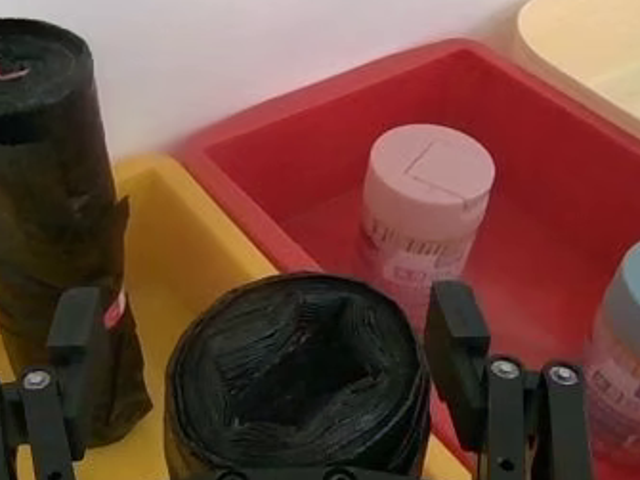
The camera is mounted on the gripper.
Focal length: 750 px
Quick one: depth of the spot at x=33, y=142?
(a) 10.4 cm (b) 18.3 cm
(b) 18.3 cm

Which of the spot at x=6, y=458 and the spot at x=165, y=324 is the camera farther from?
(a) the spot at x=6, y=458 (b) the spot at x=165, y=324
(b) the spot at x=165, y=324

Tell me the distance from the camera to the spot at x=266, y=113.
(a) 65.9 cm (b) 34.9 cm (c) 18.5 cm
(b) 34.9 cm

How far from the camera would you say the spot at x=539, y=218 is?
(a) 99.3 cm (b) 40.8 cm (c) 63.7 cm (d) 26.2 cm
(b) 40.8 cm

I want to know how far the spot at x=339, y=209 is from the camera.
(a) 40.3 cm (b) 86.0 cm
(a) 40.3 cm

How far off is the spot at x=300, y=335 from whoever took this picture?
(a) 2.6 cm (b) 4.6 cm (c) 8.4 cm (d) 15.3 cm
(d) 15.3 cm

Calculate the distance from the spot at x=539, y=218 to the spot at x=339, y=209.
(a) 10.5 cm (b) 5.3 cm (c) 21.0 cm
(a) 10.5 cm

dist the spot at x=266, y=113 to the spot at x=6, y=458?
(a) 23.7 cm (b) 11.9 cm
(a) 23.7 cm

